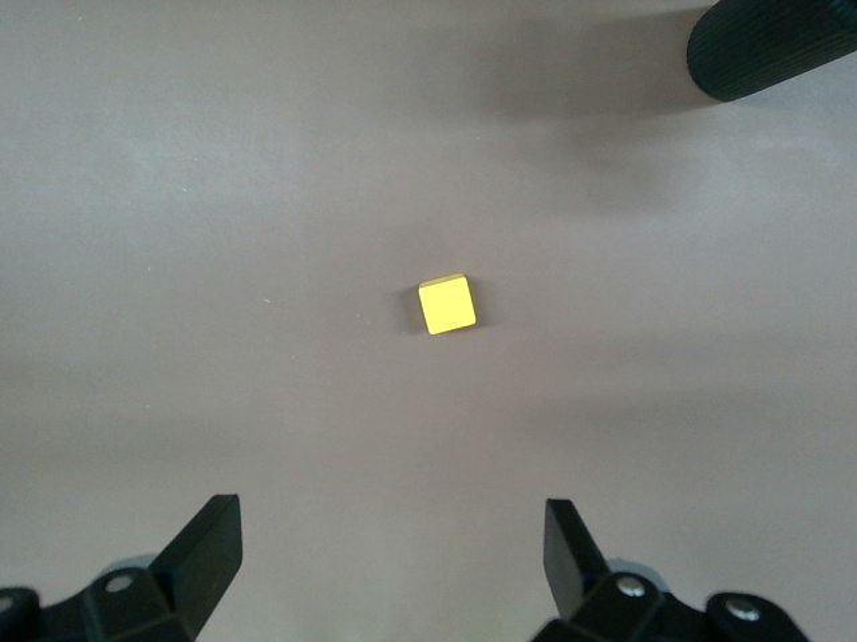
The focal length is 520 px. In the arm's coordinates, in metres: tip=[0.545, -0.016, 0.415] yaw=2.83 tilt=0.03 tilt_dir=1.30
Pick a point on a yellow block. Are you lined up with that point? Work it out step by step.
Yellow block: at (445, 297)
Where the gripper would land: (418, 320)
Error right in the picture ≈ 0.029 m
Error up in the picture ≈ 0.030 m
Picture right, in the arm's axes = (cos(yaw), sin(yaw)) = (cos(2.83), sin(2.83)) = (-0.952, 0.307)
Picture up, in the arm's axes = (-sin(yaw), cos(yaw)) = (-0.307, -0.952)
Move = error right · picture right + error up · picture up = 0.029 · (-0.952, 0.307) + 0.030 · (-0.307, -0.952) = (-0.037, -0.020) m
New position = tip + move = (0.545, -0.016) + (-0.037, -0.020) = (0.508, -0.036) m
Length of the move = √((-0.037)² + (-0.020)²) = 0.042 m
Lined up (within 0.02 m)? 0.042 ≥ 0.02, so no
